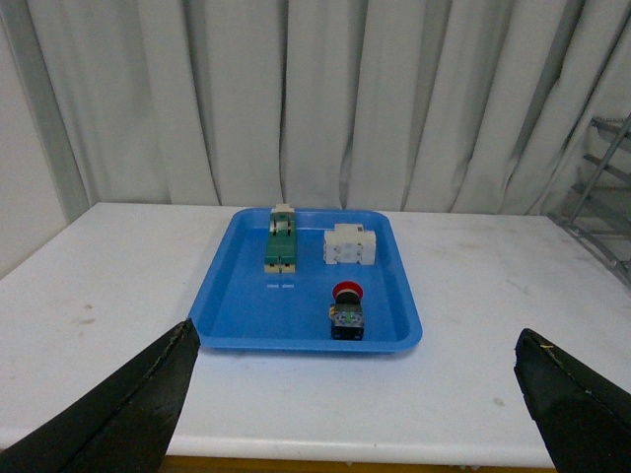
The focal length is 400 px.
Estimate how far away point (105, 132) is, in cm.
67.8
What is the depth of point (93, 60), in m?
0.610
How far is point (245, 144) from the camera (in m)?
0.679
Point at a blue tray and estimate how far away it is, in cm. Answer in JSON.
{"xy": [246, 307], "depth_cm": 50.4}
